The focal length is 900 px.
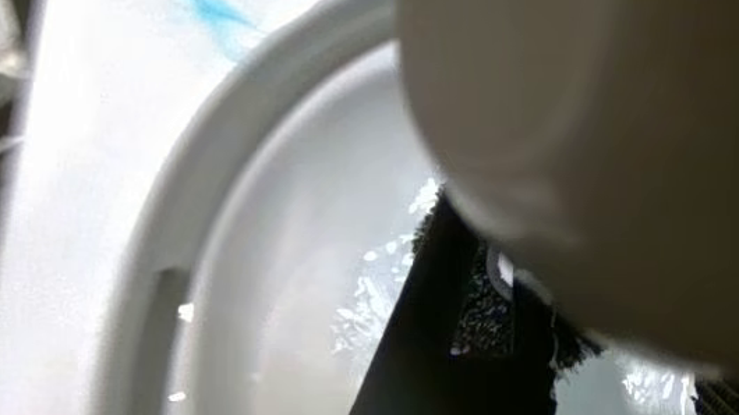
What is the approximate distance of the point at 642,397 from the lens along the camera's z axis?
1.451 feet

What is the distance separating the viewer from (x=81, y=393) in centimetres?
33.5

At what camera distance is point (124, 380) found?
351mm

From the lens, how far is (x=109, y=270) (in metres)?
0.34

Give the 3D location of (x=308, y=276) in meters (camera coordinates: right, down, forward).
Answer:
(-0.027, 0.031, 0.439)

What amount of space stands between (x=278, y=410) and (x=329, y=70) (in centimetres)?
15.9

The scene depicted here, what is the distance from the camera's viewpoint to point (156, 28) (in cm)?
35.0

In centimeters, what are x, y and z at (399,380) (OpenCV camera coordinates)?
(0.3, 1.6, 8.6)

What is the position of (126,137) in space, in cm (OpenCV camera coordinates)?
(-8.7, -2.7, 34.6)

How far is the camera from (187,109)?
344 millimetres

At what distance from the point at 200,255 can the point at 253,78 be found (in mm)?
83

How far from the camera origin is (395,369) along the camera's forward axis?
87 mm

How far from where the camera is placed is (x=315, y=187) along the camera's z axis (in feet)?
1.39

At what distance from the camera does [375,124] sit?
0.42 meters

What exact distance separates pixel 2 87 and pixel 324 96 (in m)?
0.26
